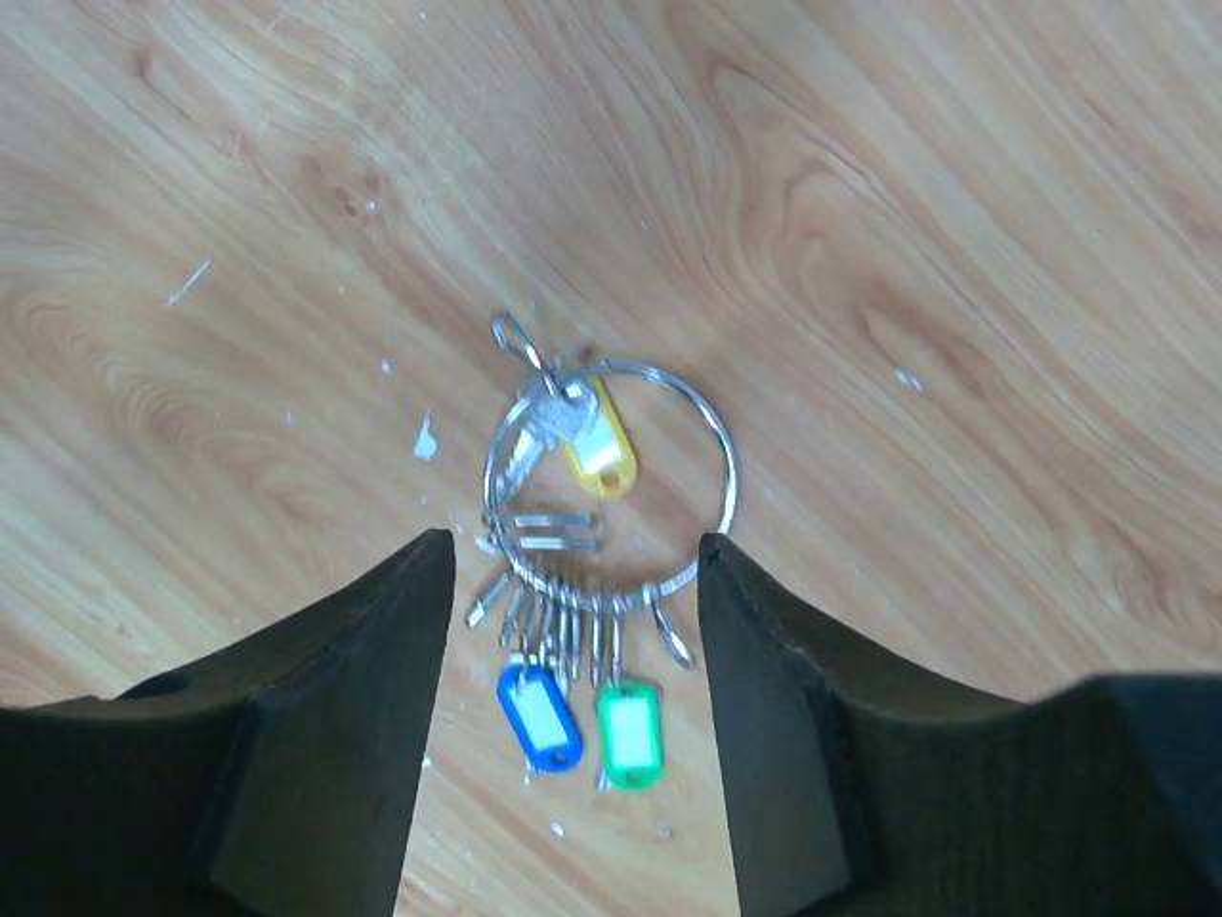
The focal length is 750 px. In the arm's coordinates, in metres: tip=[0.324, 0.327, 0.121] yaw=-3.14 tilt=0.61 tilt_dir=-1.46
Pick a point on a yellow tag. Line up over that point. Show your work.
Yellow tag: pixel (600, 457)
Spot straight below the gripper: (607, 434)
Error right in the image ≈ -0.002 m
Error up in the image ≈ -0.008 m
Image right, in the arm's axes = (cos(yaw), sin(yaw)) = (cos(-3.14), sin(-3.14)) = (-1.000, -0.002)
Image up, in the arm's axes = (-sin(yaw), cos(yaw)) = (0.002, -1.000)
Move = error right × image right + error up × image up = -0.002 × (-1.000, -0.002) + (-0.008) × (0.002, -1.000) = (0.002, 0.008) m
New position = tip + move = (0.324, 0.327) + (0.002, 0.008) = (0.326, 0.335) m
Distance to move = √(0.002² + 0.008²) = 0.008 m
Lined up before moving (within 0.02 m)? 0.008 < 0.02, so yes
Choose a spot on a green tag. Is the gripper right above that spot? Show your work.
Green tag: pixel (631, 705)
Spot straight below the gripper: (607, 434)
Error right in the image ≈ 0.010 m
Error up in the image ≈ -0.103 m
Image right, in the arm's axes = (cos(yaw), sin(yaw)) = (cos(-3.14), sin(-3.14)) = (-1.000, -0.002)
Image up, in the arm's axes = (-sin(yaw), cos(yaw)) = (0.002, -1.000)
Move = error right × image right + error up × image up = 0.010 × (-1.000, -0.002) + (-0.103) × (0.002, -1.000) = (-0.010, 0.103) m
New position = tip + move = (0.324, 0.327) + (-0.010, 0.103) = (0.314, 0.430) m
Distance to move = √((-0.010)² + 0.103²) = 0.103 m
Lined up (within 0.02 m)? 0.103 ≥ 0.02, so no
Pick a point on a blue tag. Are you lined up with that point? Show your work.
Blue tag: pixel (527, 692)
Spot straight below the gripper: (607, 434)
Error right in the image ≈ -0.028 m
Error up in the image ≈ -0.099 m
Image right, in the arm's axes = (cos(yaw), sin(yaw)) = (cos(-3.14), sin(-3.14)) = (-1.000, -0.002)
Image up, in the arm's axes = (-sin(yaw), cos(yaw)) = (0.002, -1.000)
Move = error right × image right + error up × image up = -0.028 × (-1.000, -0.002) + (-0.099) × (0.002, -1.000) = (0.028, 0.099) m
New position = tip + move = (0.324, 0.327) + (0.028, 0.099) = (0.352, 0.426) m
Distance to move = √(0.028² + 0.099²) = 0.103 m
Lined up (within 0.02 m)? 0.103 ≥ 0.02, so no
